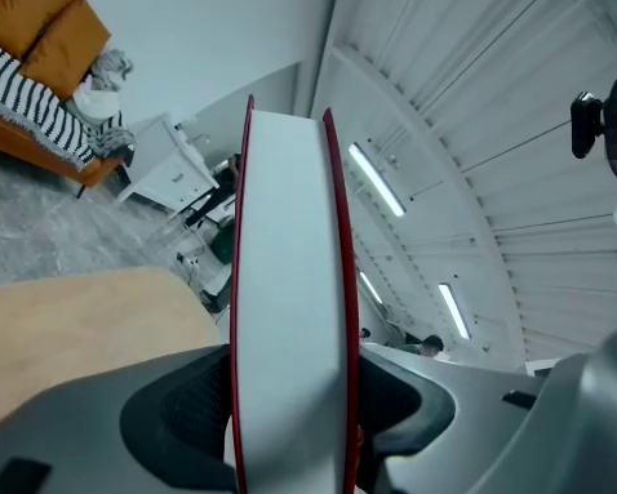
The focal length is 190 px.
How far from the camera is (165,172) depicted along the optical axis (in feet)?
4.796

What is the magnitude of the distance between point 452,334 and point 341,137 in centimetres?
460.2

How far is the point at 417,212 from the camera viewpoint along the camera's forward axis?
8.811 ft

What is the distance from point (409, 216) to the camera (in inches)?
114.11

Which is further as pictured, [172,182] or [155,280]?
[172,182]

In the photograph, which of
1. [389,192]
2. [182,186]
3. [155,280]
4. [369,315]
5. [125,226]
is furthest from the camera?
[369,315]

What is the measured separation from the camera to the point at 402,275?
421.9cm

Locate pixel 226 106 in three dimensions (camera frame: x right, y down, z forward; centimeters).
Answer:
(-98.4, -175.5, 197.7)

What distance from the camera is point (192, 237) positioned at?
8.517 feet

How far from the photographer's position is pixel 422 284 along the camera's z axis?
3.623 metres

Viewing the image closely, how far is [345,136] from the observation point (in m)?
2.942

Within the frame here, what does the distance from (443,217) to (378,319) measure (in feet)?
12.603

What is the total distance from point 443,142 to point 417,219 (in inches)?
52.29

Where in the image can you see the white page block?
[291,303]

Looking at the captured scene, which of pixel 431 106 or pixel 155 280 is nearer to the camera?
pixel 155 280

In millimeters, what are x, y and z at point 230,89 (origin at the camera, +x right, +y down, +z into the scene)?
(-791, -1671, 1624)

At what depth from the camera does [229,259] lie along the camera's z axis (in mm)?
3221

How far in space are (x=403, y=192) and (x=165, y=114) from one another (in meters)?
3.077
